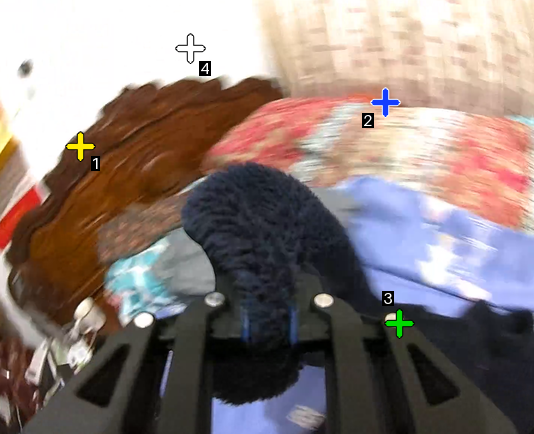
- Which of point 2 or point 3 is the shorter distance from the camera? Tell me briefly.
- Point 3.
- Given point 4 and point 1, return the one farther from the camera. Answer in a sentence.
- That's point 4.
